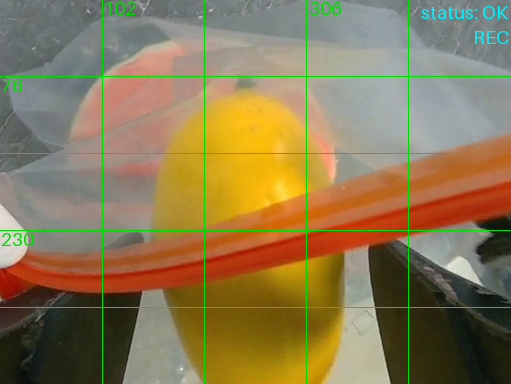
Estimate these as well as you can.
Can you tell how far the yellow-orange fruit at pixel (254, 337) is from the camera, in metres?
0.124 m
